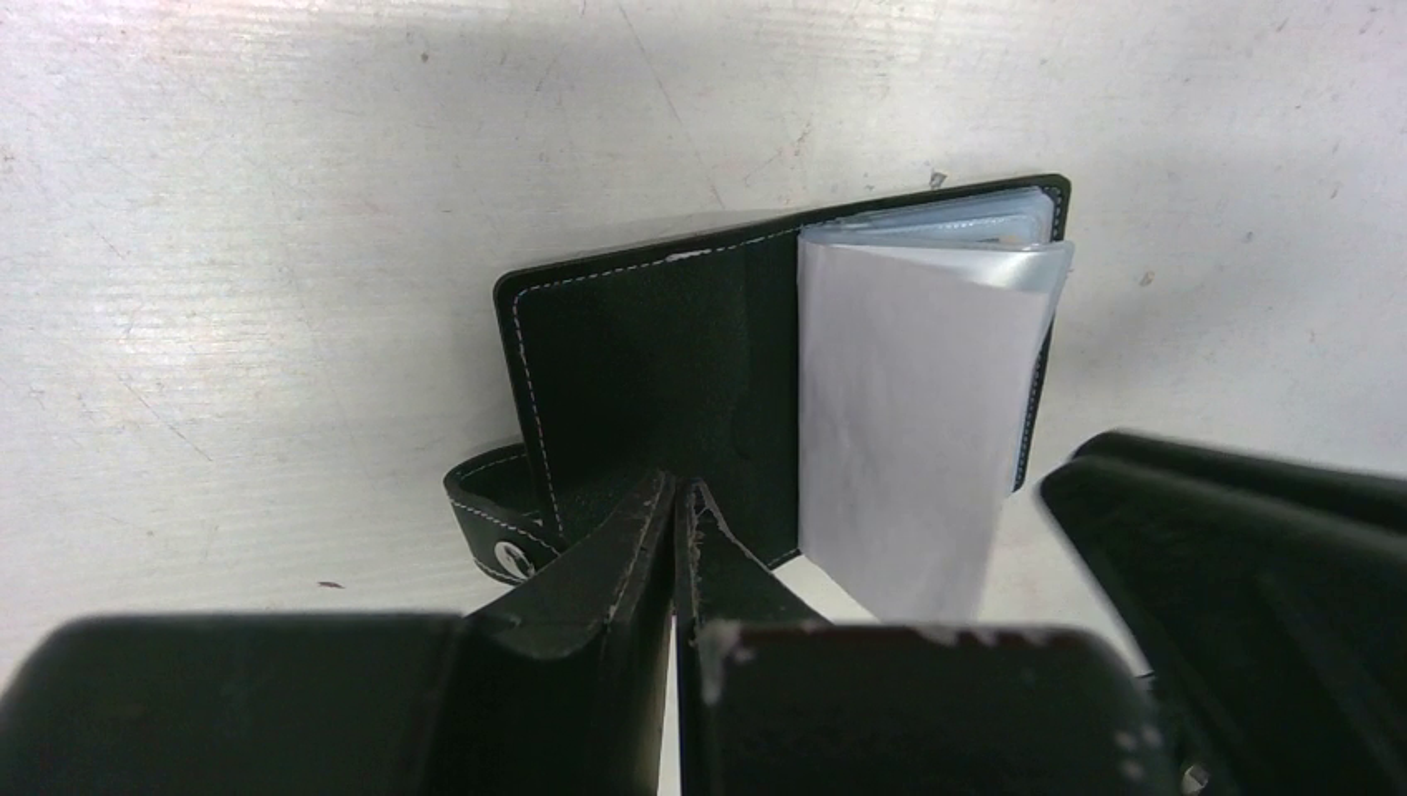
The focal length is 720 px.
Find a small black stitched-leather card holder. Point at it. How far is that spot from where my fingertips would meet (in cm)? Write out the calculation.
Where the fingertips would meet: at (674, 488), depth: about 14.9 cm
Small black stitched-leather card holder: at (661, 332), depth: about 16.8 cm
Forward = object depth - fingertip depth = 16.8 - 14.9 = 1.9 cm
Right of the fingertips: about -0.4 cm
Down from the fingertips: about -3.4 cm
Distance = sqrt(forward^2 + right^2 + down^2) = sqrt(1.9^2 + (-0.4)^2 + (-3.4)^2) = 3.9 cm
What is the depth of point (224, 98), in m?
0.131
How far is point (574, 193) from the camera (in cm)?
15.9
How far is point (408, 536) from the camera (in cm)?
17.9
